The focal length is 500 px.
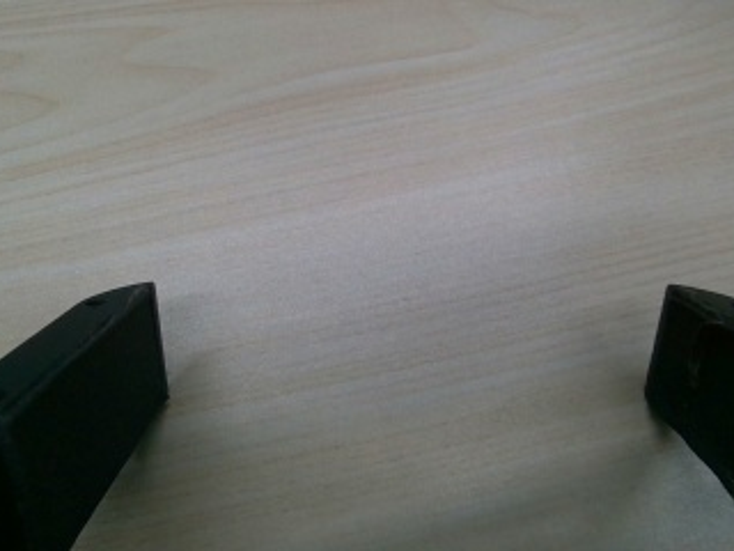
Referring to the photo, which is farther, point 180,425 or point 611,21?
point 611,21

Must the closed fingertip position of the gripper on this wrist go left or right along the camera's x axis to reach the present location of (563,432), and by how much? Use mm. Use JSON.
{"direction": "right", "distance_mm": 29}

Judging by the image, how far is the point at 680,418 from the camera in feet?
0.26

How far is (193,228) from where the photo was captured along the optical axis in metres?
0.11

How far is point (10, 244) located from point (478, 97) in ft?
0.39

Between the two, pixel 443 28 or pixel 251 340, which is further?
pixel 443 28

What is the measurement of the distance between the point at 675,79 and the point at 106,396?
0.499 feet

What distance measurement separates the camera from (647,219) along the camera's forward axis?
114 mm

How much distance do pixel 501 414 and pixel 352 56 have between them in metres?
0.10

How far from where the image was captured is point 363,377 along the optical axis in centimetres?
9.9

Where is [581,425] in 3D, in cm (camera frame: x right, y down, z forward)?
(4.1, 2.9, 9.5)

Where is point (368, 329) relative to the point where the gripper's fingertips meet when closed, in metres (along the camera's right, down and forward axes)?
(-0.008, 0.004, -0.011)

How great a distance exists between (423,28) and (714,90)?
7.9 centimetres

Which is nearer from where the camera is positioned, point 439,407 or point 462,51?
point 439,407

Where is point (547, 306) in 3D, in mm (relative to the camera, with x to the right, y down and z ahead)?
(38, 7, 105)

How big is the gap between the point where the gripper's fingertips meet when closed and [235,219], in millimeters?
44

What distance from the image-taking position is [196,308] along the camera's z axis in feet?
0.34

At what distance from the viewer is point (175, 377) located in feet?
0.32

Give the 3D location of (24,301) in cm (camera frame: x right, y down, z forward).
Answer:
(-7.4, 0.6, 10.6)

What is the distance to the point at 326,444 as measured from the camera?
0.306 feet

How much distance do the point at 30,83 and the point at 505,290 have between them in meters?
0.14

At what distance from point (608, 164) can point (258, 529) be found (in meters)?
0.11

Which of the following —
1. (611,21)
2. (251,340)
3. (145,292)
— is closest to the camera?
(145,292)

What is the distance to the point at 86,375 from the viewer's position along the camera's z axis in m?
0.07

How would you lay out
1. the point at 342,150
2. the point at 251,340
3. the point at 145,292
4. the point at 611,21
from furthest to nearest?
the point at 611,21 → the point at 342,150 → the point at 251,340 → the point at 145,292

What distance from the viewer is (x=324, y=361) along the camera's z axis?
3.94 inches

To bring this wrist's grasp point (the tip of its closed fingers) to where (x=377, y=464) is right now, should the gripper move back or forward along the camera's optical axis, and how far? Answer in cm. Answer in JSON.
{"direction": "back", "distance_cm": 2.2}
